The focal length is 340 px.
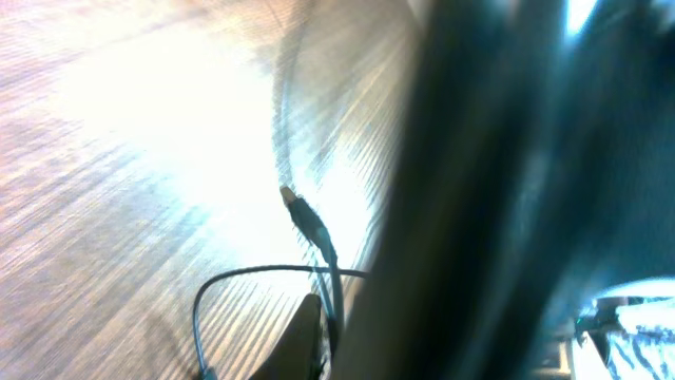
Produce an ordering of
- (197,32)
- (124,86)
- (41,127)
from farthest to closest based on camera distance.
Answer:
1. (197,32)
2. (124,86)
3. (41,127)

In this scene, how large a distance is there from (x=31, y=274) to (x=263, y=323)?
6.12 inches

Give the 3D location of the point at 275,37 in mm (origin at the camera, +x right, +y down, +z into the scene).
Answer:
(-69, -168, 374)

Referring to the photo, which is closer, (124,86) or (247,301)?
(124,86)

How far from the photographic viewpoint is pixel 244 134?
12.13 inches

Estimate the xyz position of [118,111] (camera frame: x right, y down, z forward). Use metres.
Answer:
(-0.149, -0.054, 0.230)

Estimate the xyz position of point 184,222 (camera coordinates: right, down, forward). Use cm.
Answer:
(-11.2, 2.3, 24.7)

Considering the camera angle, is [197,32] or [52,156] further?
[197,32]

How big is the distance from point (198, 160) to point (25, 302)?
5.27 inches

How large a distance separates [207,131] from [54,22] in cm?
11.3

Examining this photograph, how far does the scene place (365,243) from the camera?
414 mm

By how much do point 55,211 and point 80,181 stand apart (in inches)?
0.88

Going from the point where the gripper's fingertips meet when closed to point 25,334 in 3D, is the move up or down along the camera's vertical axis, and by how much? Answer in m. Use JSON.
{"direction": "down", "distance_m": 0.038}

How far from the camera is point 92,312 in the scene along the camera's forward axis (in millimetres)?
193

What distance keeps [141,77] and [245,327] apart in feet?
0.664

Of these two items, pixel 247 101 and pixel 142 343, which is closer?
pixel 142 343

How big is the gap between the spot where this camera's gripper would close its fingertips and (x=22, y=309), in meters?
0.178

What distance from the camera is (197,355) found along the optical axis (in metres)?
0.232

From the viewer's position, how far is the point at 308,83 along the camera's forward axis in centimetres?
39.9

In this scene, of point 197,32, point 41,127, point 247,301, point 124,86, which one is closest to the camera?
point 41,127

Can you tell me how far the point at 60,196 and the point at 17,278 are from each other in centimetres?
4.6

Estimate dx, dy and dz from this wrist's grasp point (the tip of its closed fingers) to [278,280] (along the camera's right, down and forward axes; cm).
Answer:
(-5.1, 4.5, 20.5)

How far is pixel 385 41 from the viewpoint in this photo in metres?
0.597

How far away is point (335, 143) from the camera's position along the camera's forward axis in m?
0.412

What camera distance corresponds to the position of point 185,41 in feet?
0.929

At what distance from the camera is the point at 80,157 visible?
0.206 m

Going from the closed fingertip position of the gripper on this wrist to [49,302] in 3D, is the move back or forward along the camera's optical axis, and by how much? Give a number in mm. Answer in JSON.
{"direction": "forward", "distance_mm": 85}
